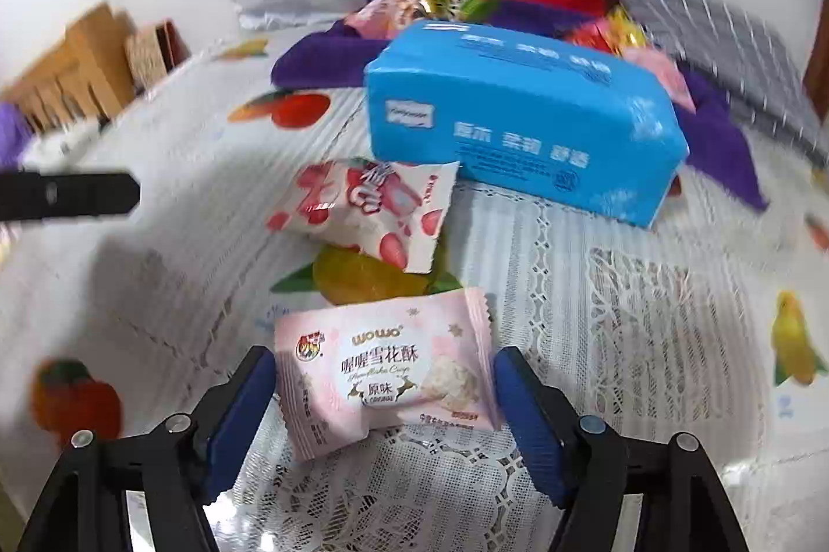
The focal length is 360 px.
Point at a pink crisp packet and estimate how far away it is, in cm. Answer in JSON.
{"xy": [354, 370], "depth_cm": 10.6}
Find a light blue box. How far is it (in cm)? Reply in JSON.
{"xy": [549, 118], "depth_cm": 13.3}
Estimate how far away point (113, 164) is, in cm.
23.6
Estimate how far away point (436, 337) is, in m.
0.11
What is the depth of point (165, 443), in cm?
6.1
